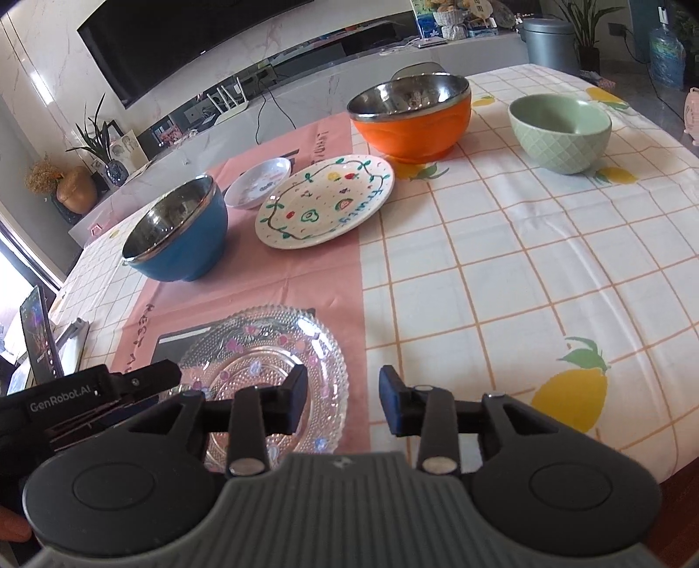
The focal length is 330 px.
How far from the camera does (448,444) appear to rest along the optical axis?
0.06m

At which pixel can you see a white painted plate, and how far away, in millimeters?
[326, 199], 298 millimeters

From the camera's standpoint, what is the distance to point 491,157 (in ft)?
0.87

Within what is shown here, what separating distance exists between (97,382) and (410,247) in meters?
0.21

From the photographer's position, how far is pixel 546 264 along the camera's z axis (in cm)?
17.8

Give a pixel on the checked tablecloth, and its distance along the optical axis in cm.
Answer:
(503, 284), 18.2 cm

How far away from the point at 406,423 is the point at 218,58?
5.950ft

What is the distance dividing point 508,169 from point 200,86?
1.74m

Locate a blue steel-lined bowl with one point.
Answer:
(184,245)

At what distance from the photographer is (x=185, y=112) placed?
4.785 feet

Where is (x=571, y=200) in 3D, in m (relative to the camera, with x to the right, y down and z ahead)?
(0.175, -0.072, 0.200)

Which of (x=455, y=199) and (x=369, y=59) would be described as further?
(x=369, y=59)

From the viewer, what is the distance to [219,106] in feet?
4.63

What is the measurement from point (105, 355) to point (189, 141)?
1.46m

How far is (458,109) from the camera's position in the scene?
233mm

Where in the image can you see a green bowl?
(562,131)

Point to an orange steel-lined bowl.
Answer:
(415, 122)

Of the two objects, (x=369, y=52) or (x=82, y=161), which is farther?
(x=82, y=161)

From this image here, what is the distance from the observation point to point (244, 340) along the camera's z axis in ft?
0.62

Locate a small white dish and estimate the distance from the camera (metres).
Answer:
(260, 181), 0.387 metres

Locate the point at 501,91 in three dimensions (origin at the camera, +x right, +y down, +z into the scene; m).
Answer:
(0.223, -0.289, 0.359)

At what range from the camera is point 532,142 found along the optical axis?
20.0cm

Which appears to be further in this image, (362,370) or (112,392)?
(362,370)
